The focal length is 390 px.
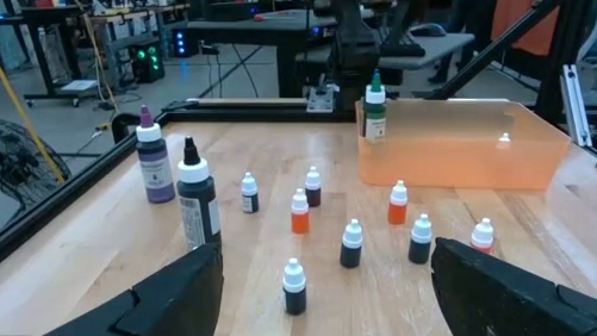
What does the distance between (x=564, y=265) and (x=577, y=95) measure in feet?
1.379

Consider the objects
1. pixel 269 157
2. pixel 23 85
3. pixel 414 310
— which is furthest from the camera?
pixel 23 85

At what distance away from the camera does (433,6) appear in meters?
0.486

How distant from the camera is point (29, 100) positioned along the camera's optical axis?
3.908 meters

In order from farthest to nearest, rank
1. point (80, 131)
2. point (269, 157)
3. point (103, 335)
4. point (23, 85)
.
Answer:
point (23, 85) → point (80, 131) → point (269, 157) → point (103, 335)

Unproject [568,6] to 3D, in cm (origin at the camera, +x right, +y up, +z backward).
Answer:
(44.2, 26.4, -64.8)

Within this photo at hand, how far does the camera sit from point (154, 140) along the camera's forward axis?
0.452m

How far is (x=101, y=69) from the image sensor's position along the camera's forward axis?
3.758 metres

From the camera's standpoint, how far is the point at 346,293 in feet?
1.087

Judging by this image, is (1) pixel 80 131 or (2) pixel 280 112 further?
(1) pixel 80 131

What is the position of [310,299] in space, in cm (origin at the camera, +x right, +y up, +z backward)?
(1.0, -11.3, -32.6)

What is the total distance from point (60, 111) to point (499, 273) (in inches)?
166.08

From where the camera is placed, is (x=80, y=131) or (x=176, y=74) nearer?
(x=80, y=131)

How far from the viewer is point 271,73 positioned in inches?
141.07

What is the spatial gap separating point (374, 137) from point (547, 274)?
0.753ft

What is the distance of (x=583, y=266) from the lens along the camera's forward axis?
1.175 feet

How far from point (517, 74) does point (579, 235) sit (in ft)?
11.958

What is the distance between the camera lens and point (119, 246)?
1.315 ft

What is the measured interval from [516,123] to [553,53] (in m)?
0.193

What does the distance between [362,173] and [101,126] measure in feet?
10.522

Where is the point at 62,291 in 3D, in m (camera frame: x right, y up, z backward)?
(-0.213, -0.111, -0.336)

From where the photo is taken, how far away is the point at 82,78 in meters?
3.790

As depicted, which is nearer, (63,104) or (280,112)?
(280,112)
